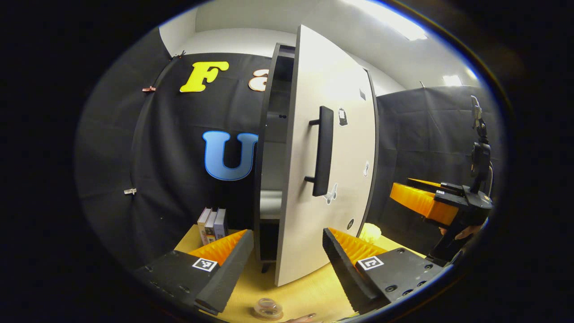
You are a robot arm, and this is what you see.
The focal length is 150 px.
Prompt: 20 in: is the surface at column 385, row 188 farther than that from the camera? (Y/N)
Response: Y.

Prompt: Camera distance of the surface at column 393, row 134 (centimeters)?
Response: It's 101.2 cm away.

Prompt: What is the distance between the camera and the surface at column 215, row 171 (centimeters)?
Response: Estimated at 72.8 cm.

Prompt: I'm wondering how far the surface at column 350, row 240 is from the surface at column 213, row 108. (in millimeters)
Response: Around 900 mm.

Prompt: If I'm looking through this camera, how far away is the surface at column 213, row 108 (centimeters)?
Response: Looks like 71.4 cm.

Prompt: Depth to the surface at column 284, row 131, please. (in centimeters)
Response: Roughly 65.7 cm.

